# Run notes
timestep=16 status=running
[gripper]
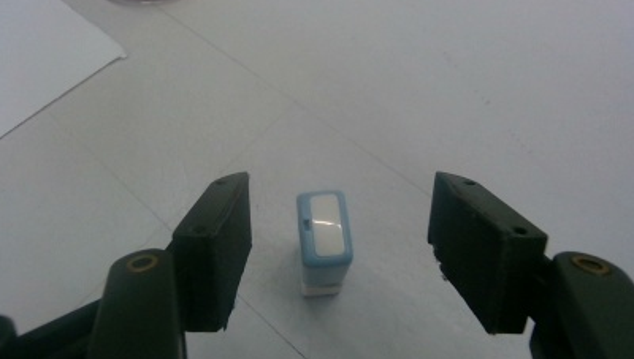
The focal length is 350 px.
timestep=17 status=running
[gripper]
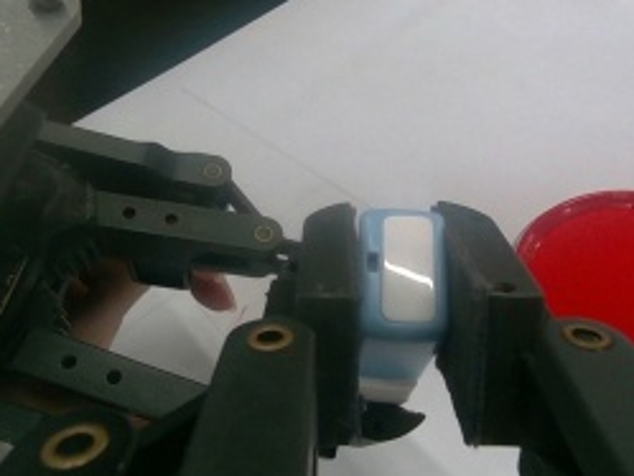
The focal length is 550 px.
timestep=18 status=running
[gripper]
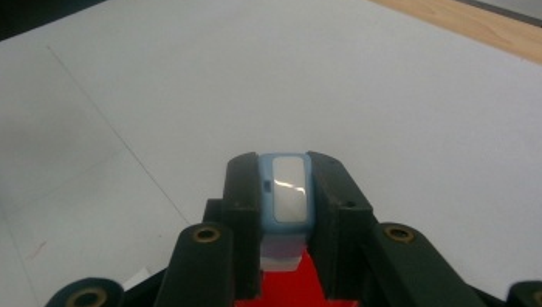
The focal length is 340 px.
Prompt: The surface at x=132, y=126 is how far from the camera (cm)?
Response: I'd say 26.3 cm.

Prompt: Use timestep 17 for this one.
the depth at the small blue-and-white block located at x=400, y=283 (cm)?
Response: Maybe 8.8 cm.

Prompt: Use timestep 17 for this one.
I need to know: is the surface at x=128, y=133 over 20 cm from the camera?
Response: Yes

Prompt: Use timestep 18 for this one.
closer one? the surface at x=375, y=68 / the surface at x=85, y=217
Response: The surface at x=85, y=217, I think.

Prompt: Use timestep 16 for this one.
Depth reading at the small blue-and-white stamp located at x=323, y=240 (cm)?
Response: I'd estimate 9.5 cm.

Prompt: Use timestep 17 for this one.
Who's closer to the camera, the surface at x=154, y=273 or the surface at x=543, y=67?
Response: the surface at x=154, y=273

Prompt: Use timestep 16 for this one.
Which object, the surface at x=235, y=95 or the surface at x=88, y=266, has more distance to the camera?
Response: I'd go with the surface at x=235, y=95.

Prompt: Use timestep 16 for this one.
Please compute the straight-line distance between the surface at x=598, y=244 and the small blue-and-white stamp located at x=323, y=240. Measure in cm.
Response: About 14.8 cm, straight-line.

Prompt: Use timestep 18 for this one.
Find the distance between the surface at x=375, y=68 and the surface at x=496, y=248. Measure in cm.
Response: 16.8 cm

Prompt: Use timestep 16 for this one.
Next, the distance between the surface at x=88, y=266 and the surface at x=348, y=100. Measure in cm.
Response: 15.0 cm

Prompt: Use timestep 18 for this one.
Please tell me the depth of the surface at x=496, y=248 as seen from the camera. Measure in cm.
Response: 18.7 cm, roughly.

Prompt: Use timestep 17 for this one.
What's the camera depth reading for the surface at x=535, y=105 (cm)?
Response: About 28.6 cm.

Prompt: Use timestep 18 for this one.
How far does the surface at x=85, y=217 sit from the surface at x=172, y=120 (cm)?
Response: The distance is about 9.7 cm.

